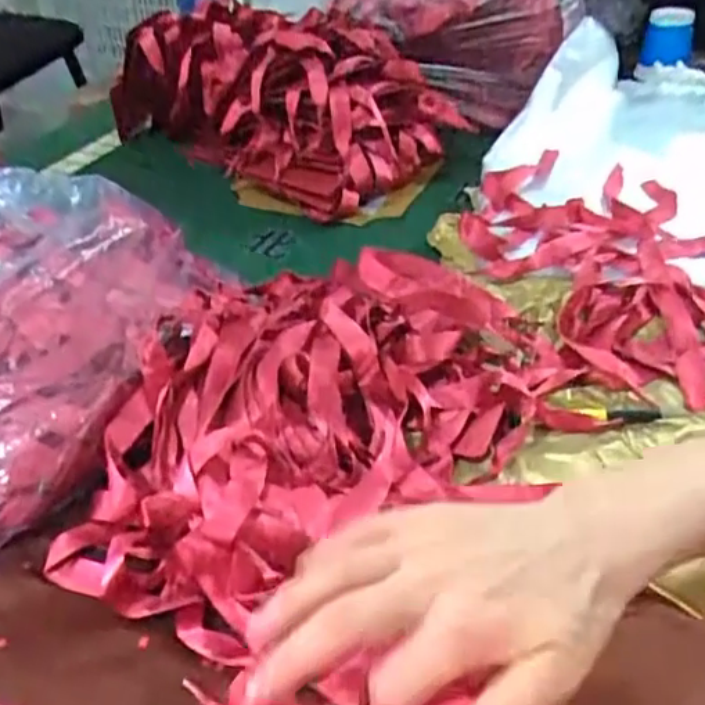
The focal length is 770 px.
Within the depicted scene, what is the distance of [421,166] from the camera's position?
915mm

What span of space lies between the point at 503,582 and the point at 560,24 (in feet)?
2.629

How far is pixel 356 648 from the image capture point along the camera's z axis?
27.3 cm

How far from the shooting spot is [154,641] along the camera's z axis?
44.4 centimetres

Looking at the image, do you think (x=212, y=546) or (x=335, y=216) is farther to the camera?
(x=335, y=216)

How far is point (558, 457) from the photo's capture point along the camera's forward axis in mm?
548

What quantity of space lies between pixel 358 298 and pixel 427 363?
98 mm

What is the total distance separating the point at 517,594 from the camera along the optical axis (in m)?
0.277

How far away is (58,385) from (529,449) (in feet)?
1.083

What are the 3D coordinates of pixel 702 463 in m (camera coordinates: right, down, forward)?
(0.152, 0.048, 0.335)

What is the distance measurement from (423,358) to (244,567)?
0.738 ft

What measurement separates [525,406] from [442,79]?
1.798ft

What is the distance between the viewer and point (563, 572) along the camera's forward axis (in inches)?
11.24

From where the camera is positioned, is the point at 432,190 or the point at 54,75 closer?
the point at 432,190

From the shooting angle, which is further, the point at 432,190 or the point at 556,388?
the point at 432,190

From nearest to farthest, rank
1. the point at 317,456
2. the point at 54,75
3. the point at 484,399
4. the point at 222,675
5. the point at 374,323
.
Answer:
1. the point at 222,675
2. the point at 317,456
3. the point at 484,399
4. the point at 374,323
5. the point at 54,75

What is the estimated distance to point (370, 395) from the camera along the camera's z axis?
1.796 ft

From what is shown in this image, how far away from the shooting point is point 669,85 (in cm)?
101.4

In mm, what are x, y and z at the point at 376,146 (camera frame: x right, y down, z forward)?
(25, -219, 828)

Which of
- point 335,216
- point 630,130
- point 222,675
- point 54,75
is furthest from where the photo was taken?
point 54,75

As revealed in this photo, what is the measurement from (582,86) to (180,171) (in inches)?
20.58

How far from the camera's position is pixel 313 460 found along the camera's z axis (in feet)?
1.594

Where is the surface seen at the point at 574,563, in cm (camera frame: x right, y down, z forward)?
(8.3, 7.9, 28.9)
